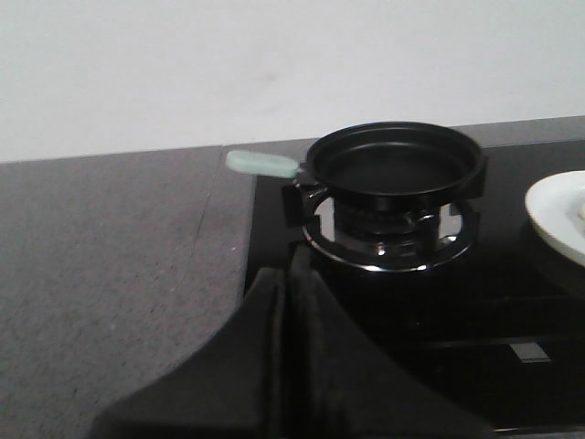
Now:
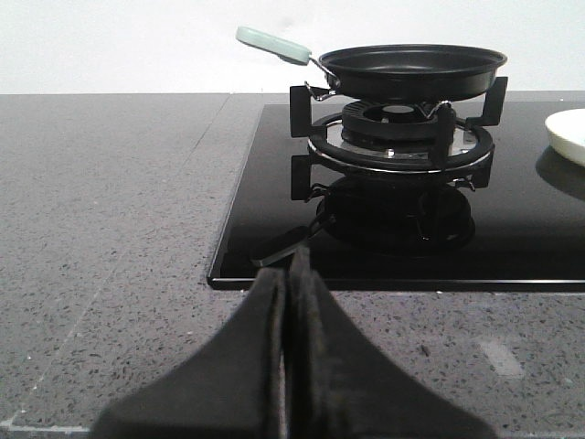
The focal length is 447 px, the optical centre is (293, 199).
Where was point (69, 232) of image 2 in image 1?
[94, 376]
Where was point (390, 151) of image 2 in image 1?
[380, 244]
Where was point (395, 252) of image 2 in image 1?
hidden
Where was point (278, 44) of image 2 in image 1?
[266, 168]
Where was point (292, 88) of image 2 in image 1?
[284, 188]
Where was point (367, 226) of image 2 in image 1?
hidden
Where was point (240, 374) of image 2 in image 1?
on the gripper
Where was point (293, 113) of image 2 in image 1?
[287, 208]
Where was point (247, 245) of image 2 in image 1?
hidden
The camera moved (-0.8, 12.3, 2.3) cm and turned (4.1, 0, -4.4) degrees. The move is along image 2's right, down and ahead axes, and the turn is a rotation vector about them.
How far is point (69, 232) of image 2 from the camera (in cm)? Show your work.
Same point in image 1: (94, 376)
Lens distortion: small
Corrected for the turn = (94, 376) rotated by (-4.1, 0, 4.4) degrees = (73, 398)
Parallax in y = 398 − 232 = 166 px
Pixels from centre = 398 − 199 = 199 px
Depth = (focal length × move down − pixels from centre × move ahead) / parallax = (447 × 12.3 − 199 × 2.3) / 166 = (5498.1 − 457.7) / 166 = 5040.4 / 166 = 30.4 cm
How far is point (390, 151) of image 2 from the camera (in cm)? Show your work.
Same point in image 1: (380, 244)
Lens distortion: small
Corrected for the turn = (380, 244) rotated by (-4.1, 0, 4.4) degrees = (376, 283)
Parallax in y = 283 − 151 = 132 px
Pixels from centre = 283 − 199 = 84 px
Depth = (focal length × move down − pixels from centre × move ahead) / parallax = (447 × 12.3 − 84 × 2.3) / 132 = (5498.1 − 193.2) / 132 = 5304.9 / 132 = 40.2 cm
